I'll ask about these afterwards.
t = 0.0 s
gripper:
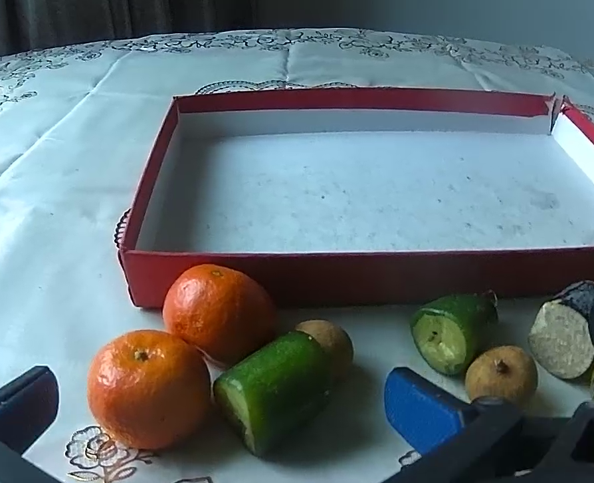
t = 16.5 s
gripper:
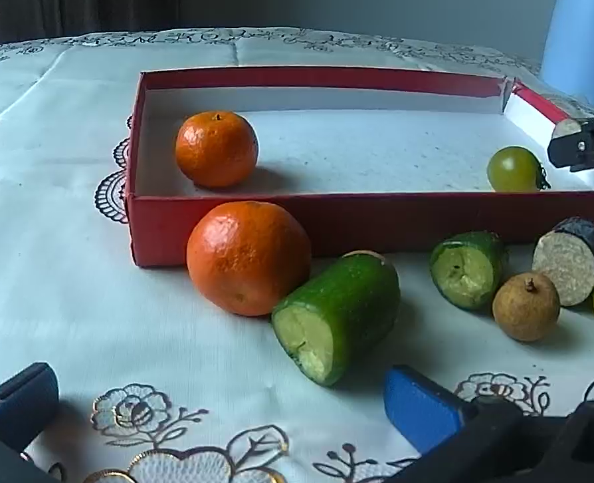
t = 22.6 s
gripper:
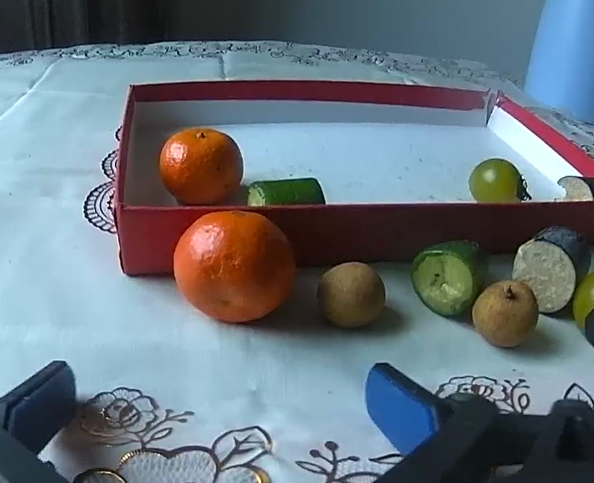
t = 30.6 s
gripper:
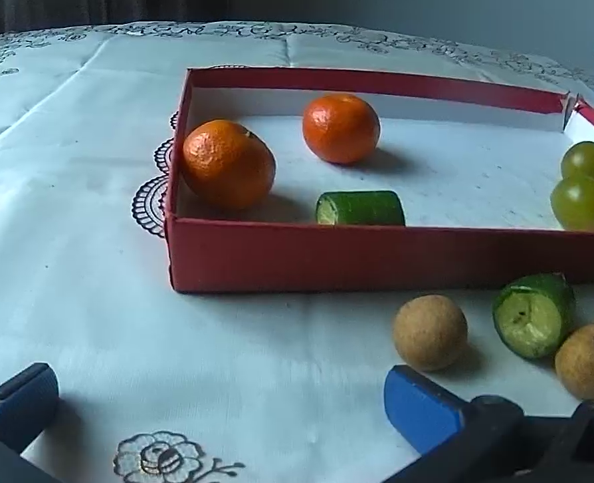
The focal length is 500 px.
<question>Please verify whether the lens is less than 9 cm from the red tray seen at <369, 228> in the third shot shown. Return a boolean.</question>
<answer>False</answer>
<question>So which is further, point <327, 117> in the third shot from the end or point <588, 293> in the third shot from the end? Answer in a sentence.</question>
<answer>The farther one is point <327, 117> in the third shot from the end.</answer>
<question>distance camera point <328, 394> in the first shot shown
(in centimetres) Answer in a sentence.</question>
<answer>Point <328, 394> in the first shot shown sits about 16.9 cm away.</answer>
